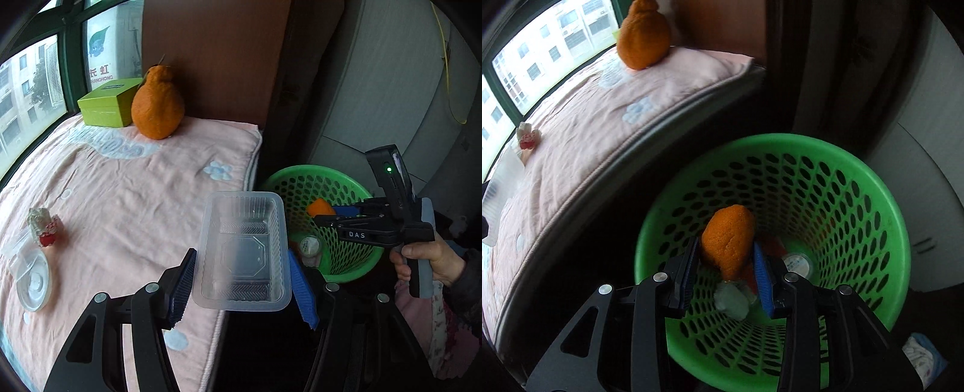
closest to cam between the pink blanket located at (x=135, y=196) and the green box located at (x=108, y=105)?
The pink blanket.
i need the depth for the orange peel located at (x=319, y=207)
Approximately 27.5cm.
Find the distance between the big orange fruit located at (x=156, y=105) and the camera.
Approximately 26.4cm.
If I'm looking through this camera, how far away is the spot at (x=231, y=261)?
Approximately 13.2cm.
Estimate, in the real 3D scene, the distance from the spot at (x=162, y=78) to the big orange fruit located at (x=156, y=105).
Approximately 6.0cm.
How far does the camera sit from the spot at (x=216, y=47)?
Approximately 25.4cm.
Where along the depth axis is the spot at (x=249, y=88), counting from the camera?
Approximately 31.6cm.
Report the depth value at the spot at (x=216, y=349).
Approximately 13.5cm.
